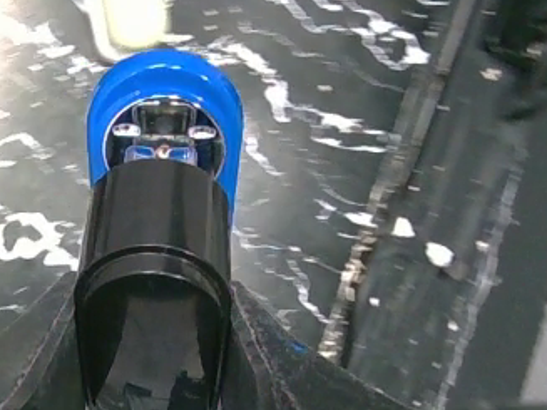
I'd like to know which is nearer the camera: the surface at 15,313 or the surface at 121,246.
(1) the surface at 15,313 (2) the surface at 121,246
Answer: 2
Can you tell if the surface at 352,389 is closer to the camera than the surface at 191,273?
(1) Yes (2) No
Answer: 1
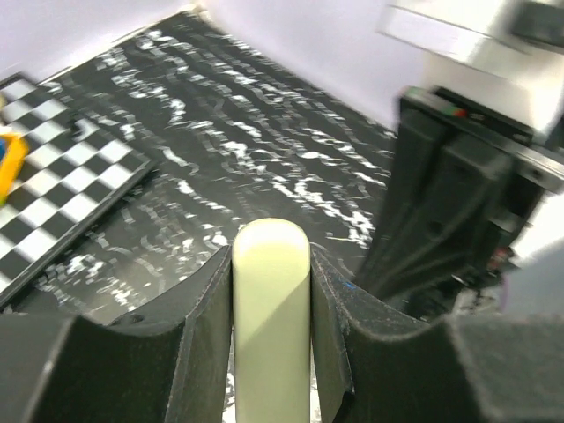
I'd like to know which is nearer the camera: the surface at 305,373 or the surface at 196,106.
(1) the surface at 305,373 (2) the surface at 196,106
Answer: 1
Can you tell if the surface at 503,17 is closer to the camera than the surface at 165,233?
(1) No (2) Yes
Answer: 2
